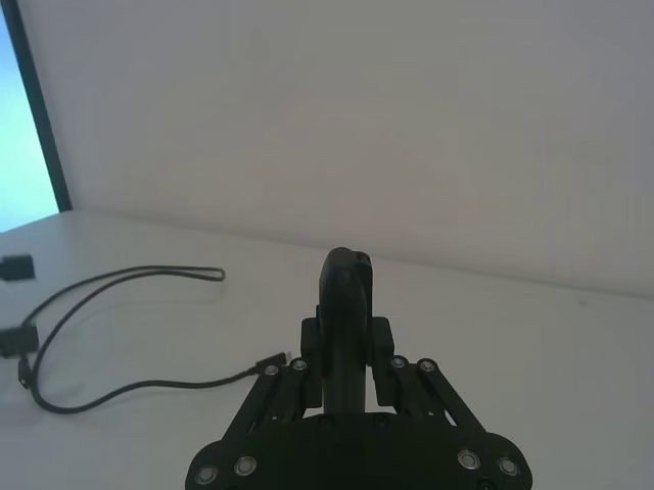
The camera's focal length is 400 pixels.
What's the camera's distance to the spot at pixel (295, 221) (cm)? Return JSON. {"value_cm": 68.0}
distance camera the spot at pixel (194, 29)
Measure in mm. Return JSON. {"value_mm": 594}
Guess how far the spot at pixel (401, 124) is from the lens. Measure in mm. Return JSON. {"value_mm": 561}
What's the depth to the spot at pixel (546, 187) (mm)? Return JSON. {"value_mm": 536}
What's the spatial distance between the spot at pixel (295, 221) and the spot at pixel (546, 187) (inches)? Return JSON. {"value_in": 14.9}
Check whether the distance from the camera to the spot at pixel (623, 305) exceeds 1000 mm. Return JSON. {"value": false}
